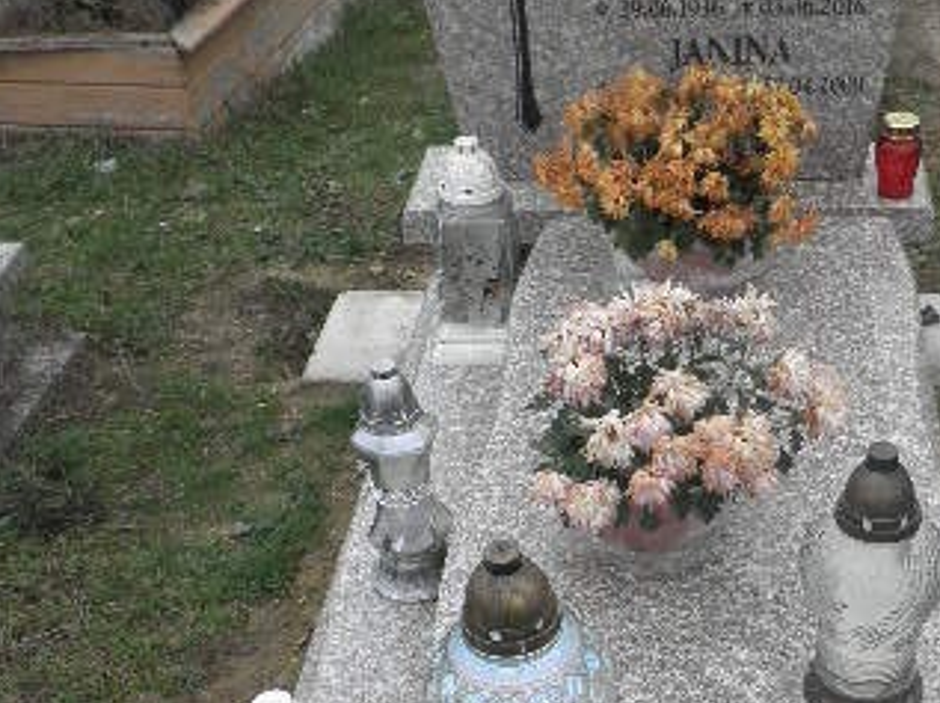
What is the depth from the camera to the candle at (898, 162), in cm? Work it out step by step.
Edges: (898, 110), (898, 203)
Physical span across the line of sight ≈ 15.9 cm
Span in the image = 203 − 110 = 93 px
Focal length ≈ 1480 px
Depth = focal length × physical span / span in the image = 1480 × 15.9 / 93 = 253.0 cm
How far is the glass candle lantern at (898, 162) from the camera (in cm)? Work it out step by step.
Edges: (898, 110), (898, 203)
Physical span across the line of sight ≈ 15.8 cm
Span in the image = 203 − 110 = 93 px
Depth = focal length × physical span / span in the image = 1480 × 15.8 / 93 = 251.4 cm
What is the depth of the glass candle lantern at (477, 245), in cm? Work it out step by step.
Edges: (475, 137), (475, 331)
Physical span across the line of sight ≈ 30.2 cm
Span in the image = 331 − 137 = 194 px
Depth = focal length × physical span / span in the image = 1480 × 30.2 / 194 = 230.4 cm
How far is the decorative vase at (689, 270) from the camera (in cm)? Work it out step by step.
Edges: (611, 254), (764, 265)
Physical span across the line of sight ≈ 24.1 cm
Span in the image = √((764 − 611)² + (265 − 254)²) = 153 px
Depth = focal length × physical span / span in the image = 1480 × 24.1 / 153 = 233.1 cm
